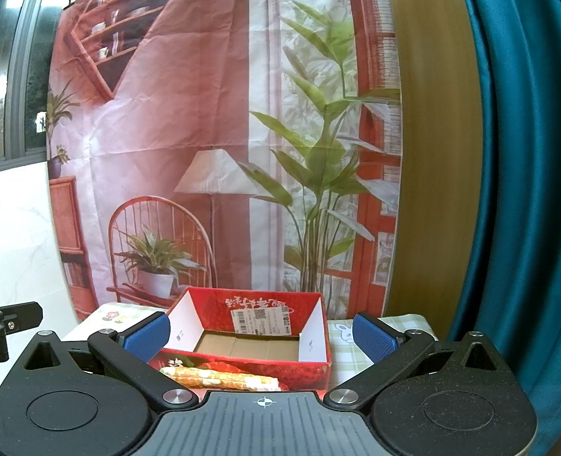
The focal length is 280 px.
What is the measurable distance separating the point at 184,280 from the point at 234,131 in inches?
19.35

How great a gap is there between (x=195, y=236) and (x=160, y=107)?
409 millimetres

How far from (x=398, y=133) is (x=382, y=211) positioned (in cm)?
21.2

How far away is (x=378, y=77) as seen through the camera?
62.6 centimetres

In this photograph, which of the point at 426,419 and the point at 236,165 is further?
the point at 236,165

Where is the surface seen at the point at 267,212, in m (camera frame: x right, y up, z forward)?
(-0.035, 0.043, 0.771)

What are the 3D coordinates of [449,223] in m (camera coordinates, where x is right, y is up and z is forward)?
(0.474, 0.019, 0.695)

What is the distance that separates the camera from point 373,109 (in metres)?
0.65

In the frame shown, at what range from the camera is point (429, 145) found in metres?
0.66

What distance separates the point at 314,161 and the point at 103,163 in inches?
27.56

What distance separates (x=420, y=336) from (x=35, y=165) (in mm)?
1455

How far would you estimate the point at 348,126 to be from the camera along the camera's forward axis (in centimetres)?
67.5

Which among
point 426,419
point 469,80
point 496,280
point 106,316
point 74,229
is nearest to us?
point 426,419

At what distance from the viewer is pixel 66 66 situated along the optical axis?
2.428ft

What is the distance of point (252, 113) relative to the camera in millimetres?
706

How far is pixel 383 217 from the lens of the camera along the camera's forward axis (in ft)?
2.36

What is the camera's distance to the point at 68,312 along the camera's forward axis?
107.0 centimetres

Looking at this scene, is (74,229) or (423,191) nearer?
(423,191)

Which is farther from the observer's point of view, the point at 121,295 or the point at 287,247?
the point at 121,295

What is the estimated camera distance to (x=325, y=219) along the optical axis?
748mm

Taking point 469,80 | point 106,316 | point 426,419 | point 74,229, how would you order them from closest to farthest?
point 426,419 → point 469,80 → point 106,316 → point 74,229

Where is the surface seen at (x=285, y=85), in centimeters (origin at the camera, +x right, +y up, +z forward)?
(1.9, 37.0, 67.3)

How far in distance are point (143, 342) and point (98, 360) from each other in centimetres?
2.7
